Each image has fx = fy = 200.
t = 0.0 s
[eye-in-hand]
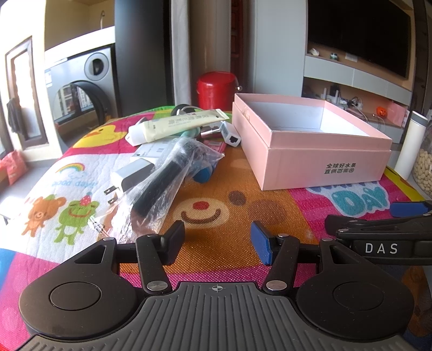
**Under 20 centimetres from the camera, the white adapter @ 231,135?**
no

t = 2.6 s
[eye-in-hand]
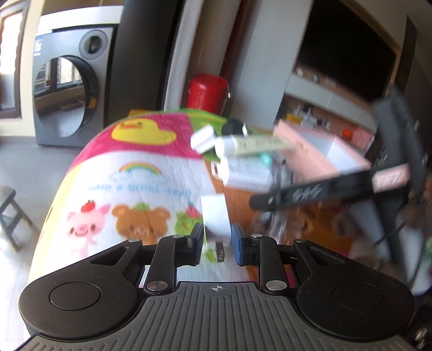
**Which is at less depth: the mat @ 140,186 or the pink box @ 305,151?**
the mat

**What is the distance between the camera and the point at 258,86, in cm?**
about 164.6 centimetres

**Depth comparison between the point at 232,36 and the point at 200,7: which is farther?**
the point at 232,36

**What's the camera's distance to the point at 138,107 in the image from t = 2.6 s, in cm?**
about 113.0 centimetres

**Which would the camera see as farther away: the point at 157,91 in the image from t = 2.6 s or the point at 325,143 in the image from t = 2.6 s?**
the point at 157,91 in the image from t = 2.6 s

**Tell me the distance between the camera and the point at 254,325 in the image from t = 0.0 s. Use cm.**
about 4.4 centimetres

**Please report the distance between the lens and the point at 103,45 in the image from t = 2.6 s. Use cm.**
about 82.3 centimetres

